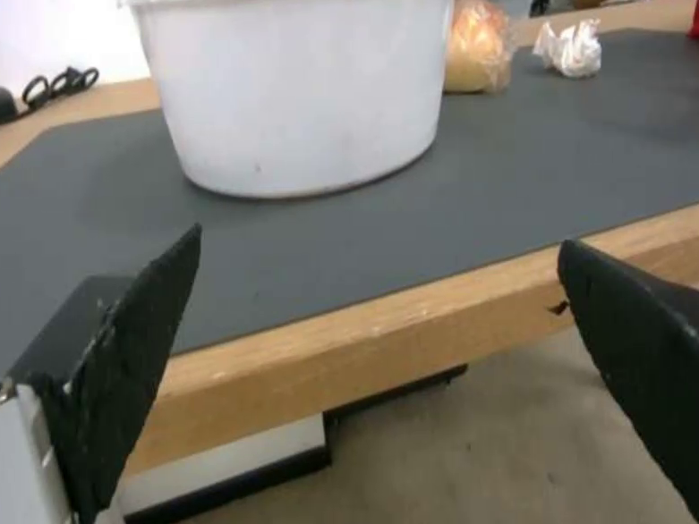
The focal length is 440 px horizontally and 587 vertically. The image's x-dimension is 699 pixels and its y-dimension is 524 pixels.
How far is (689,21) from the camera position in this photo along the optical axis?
2.048 ft

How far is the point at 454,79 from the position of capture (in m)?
0.39

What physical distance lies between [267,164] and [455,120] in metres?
0.17

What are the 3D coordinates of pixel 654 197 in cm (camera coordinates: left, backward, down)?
(-15.6, -22.1, -2.5)

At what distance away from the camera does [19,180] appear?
0.32 meters

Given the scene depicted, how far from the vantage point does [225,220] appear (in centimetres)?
24.0

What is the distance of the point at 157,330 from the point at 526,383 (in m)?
1.32

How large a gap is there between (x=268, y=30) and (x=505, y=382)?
1228mm

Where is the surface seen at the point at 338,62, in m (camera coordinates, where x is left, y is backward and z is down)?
(0.005, -0.216, -0.075)

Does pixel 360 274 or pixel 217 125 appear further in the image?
pixel 217 125

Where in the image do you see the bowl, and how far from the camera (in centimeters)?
(300,76), 21.5 centimeters

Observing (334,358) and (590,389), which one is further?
(590,389)

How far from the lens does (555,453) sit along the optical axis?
1.08m

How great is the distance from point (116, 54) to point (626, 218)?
738mm

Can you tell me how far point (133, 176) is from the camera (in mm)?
306

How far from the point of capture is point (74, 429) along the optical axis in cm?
7.2

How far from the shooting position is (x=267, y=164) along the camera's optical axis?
238 millimetres

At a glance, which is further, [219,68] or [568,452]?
[568,452]
